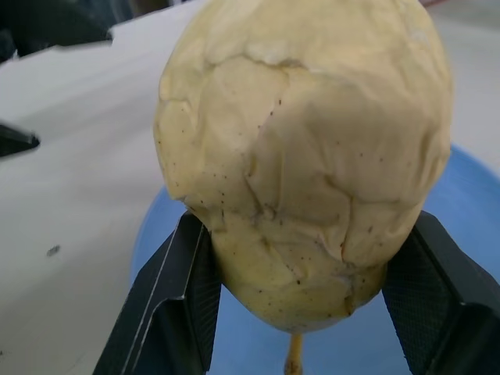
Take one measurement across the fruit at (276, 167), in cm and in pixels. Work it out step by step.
Physical size ~ 5.9 cm
Edge pixels: (161, 167), (444, 167)
Size in pixels = 444 - 161 = 283 px
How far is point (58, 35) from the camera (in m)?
0.16
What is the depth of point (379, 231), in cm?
6.0
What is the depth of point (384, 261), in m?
0.07
